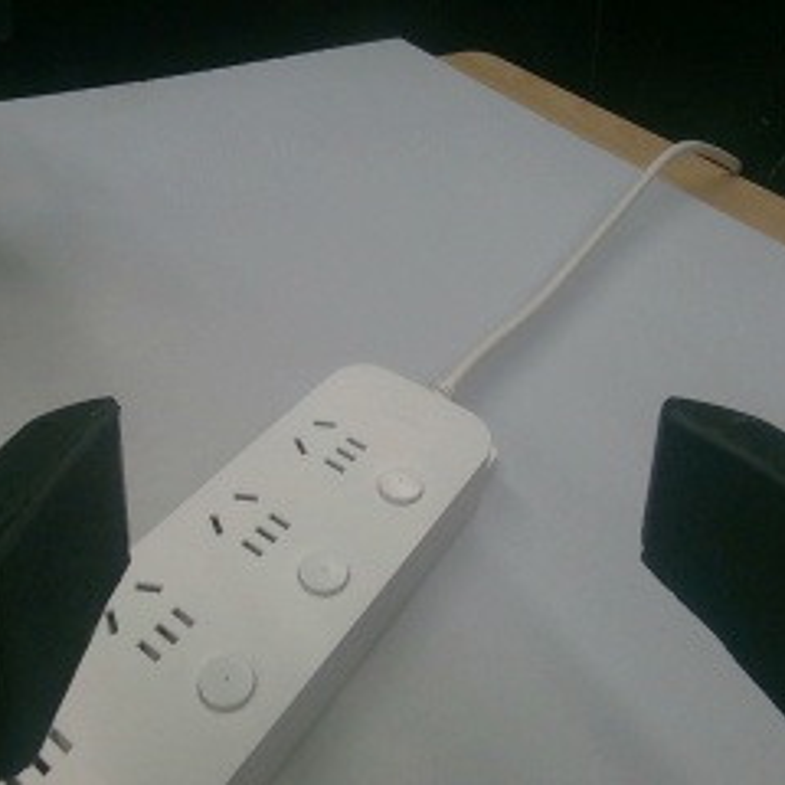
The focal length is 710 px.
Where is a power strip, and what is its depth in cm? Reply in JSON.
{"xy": [276, 570], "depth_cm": 20.9}
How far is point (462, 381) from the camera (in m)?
0.32
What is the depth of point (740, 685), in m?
0.22
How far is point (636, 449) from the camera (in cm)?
29.4
